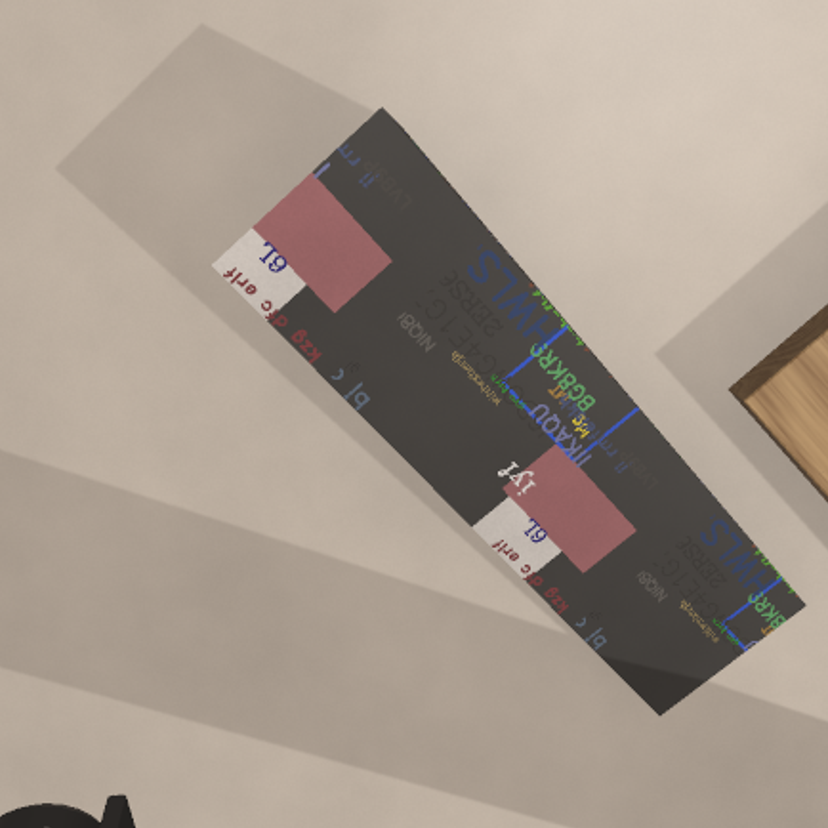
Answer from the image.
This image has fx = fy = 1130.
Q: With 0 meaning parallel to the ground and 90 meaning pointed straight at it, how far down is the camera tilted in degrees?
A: 79°
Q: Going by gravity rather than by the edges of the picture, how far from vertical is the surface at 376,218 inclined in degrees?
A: 75°
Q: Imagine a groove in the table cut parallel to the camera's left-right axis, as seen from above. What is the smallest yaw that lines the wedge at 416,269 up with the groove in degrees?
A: 49°
